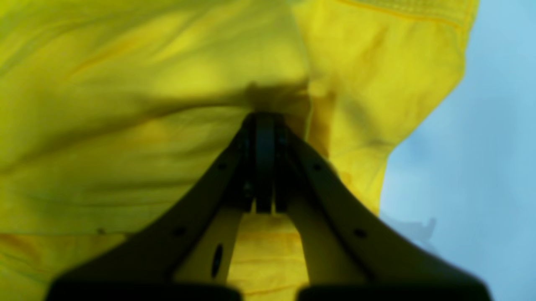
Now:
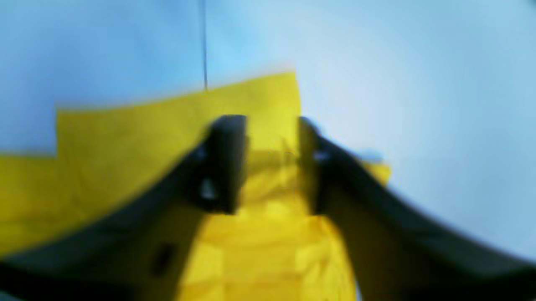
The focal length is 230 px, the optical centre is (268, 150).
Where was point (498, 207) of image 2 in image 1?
out of view
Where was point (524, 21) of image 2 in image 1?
out of view
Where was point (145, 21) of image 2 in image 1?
out of view
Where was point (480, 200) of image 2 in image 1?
out of view
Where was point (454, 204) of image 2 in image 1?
out of view
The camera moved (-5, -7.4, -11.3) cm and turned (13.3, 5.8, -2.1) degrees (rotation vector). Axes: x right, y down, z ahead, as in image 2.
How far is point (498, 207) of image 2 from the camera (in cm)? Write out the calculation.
Same point in image 1: out of view, so can't triangulate
Estimated depth ≈ 22.8 cm
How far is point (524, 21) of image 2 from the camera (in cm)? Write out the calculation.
Same point in image 1: out of view, so can't triangulate
Estimated depth ≈ 20.9 cm
